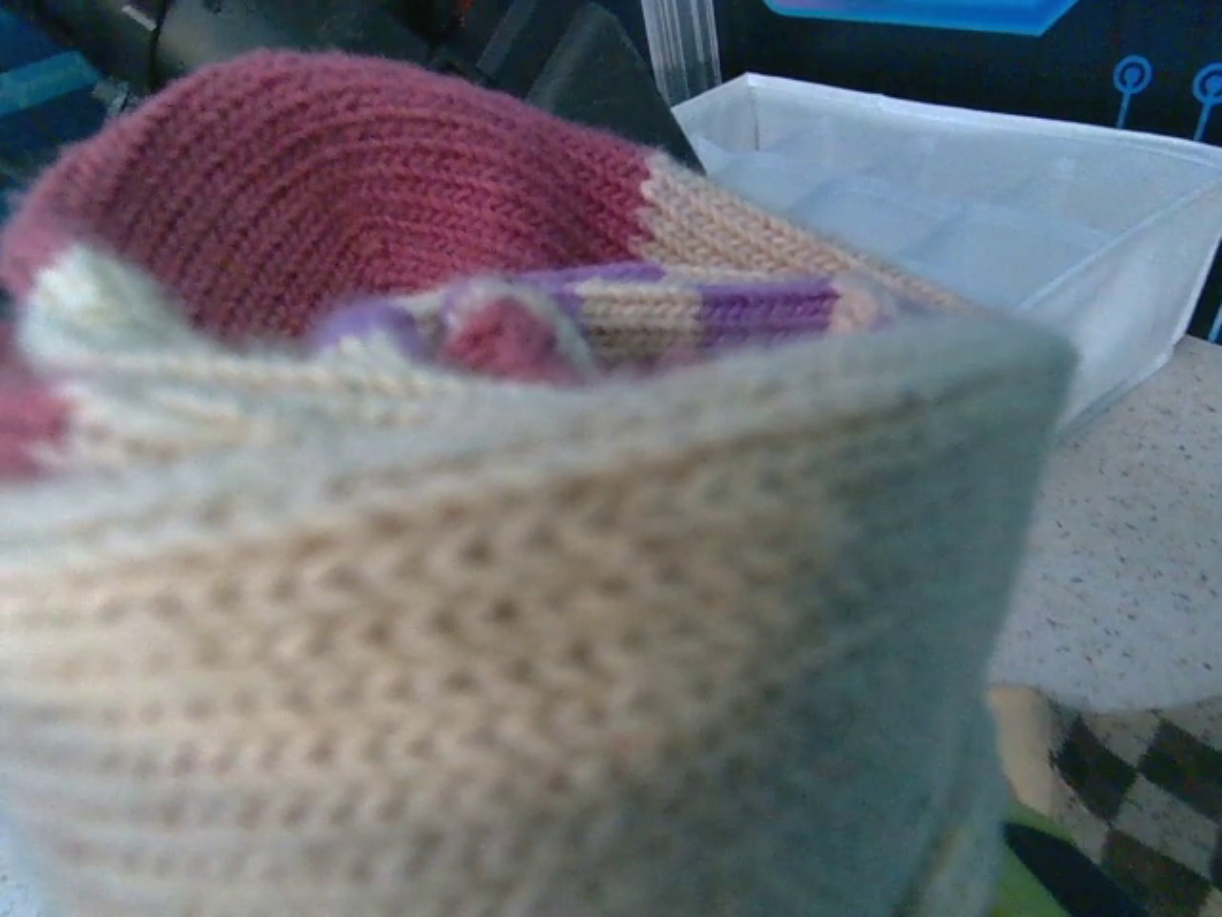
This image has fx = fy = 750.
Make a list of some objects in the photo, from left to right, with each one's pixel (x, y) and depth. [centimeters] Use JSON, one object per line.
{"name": "white fabric storage box", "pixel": [1108, 239], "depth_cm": 31.4}
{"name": "checkered cloth", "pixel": [1142, 797], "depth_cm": 23.8}

